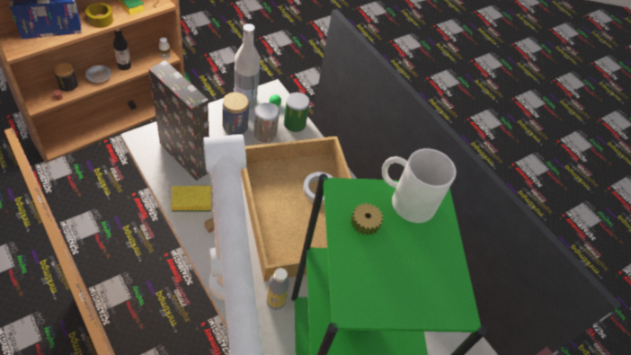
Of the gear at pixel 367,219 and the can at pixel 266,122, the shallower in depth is the gear.
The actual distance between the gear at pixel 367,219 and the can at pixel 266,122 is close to 2.6 ft.
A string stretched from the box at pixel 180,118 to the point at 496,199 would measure 2.8 ft.
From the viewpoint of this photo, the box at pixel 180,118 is 4.8 ft away.
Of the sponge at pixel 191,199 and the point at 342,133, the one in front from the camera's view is the sponge at pixel 191,199.
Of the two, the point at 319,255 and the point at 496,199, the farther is the point at 496,199.
